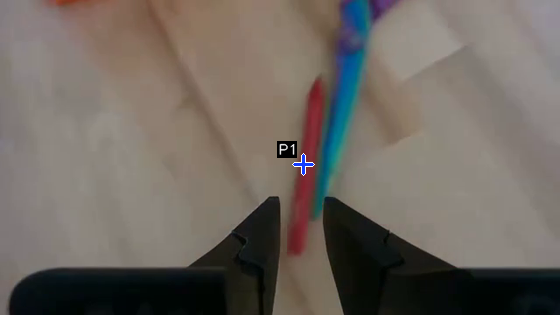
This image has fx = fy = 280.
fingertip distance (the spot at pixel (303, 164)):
0.033 m
